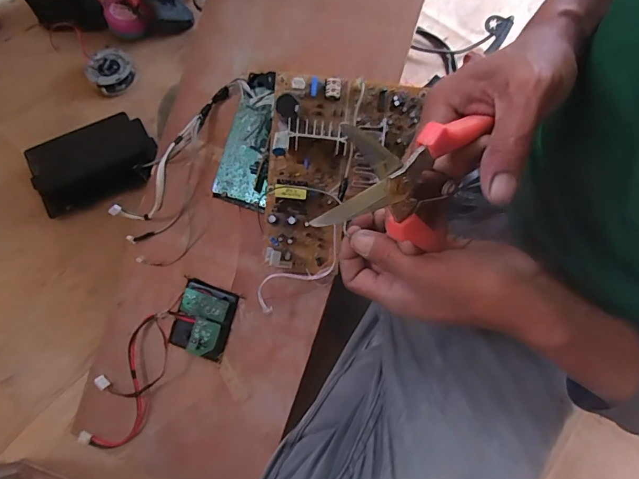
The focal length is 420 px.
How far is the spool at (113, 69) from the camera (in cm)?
65.0
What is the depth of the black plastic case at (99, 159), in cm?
59.2
